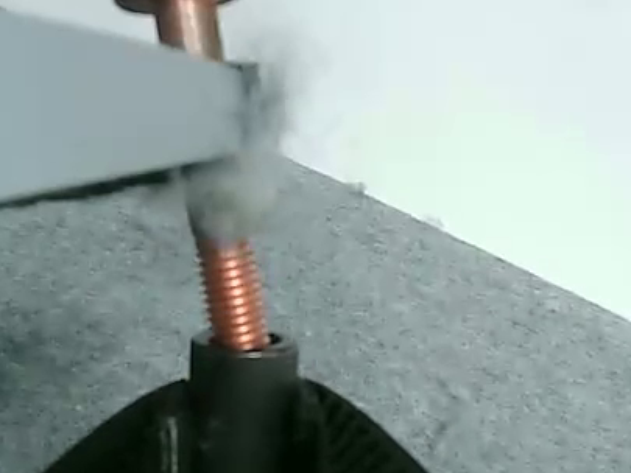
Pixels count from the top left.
> Depth ordering question: the black sleeve @ (239, 441) in front of the point at (614, 30) relative to the camera?
yes
> Could you estimate how far the point at (483, 170) is from the camera? Answer in cm.
47.1 centimetres
> Checking: how far is the point at (265, 288) from the black sleeve @ (239, 441)? Answer in cm.
26.4 centimetres
> how far is the point at (109, 330) from the point at (184, 319) in real life
Answer in cm.
3.7 centimetres
> the depth at the point at (298, 201)? Answer in cm.
48.2 centimetres
